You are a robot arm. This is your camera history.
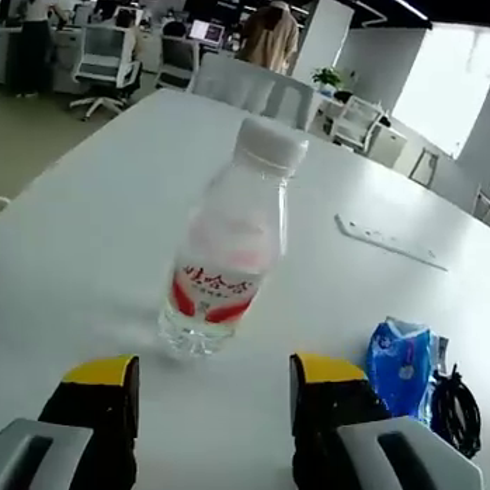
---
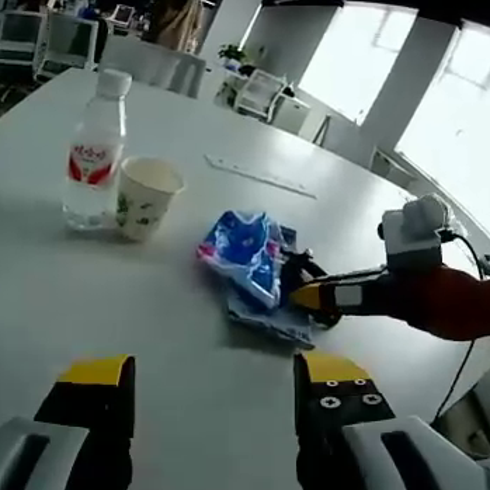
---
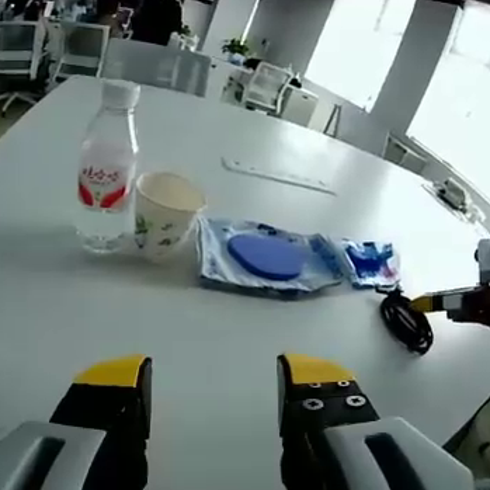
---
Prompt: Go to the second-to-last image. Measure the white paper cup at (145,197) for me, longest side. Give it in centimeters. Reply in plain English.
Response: The physical length of the white paper cup at (145,197) comes to roughly 9.3 centimetres.

